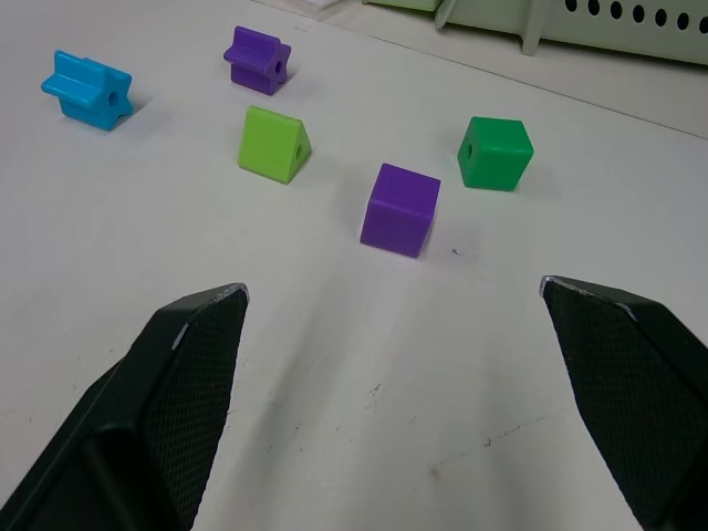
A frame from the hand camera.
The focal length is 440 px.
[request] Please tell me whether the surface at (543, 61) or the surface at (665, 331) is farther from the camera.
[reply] The farther one is the surface at (543, 61).
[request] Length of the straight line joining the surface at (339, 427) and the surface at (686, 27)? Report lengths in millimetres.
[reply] They're about 424mm apart.
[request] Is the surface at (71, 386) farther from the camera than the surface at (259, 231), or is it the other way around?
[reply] The surface at (259, 231) is more distant.
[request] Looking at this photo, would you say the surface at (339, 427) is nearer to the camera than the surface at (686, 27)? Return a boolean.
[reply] true
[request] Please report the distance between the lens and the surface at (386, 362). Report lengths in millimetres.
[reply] About 173mm from the camera.
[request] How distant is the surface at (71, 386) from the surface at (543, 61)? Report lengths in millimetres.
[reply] I'd say 402mm.
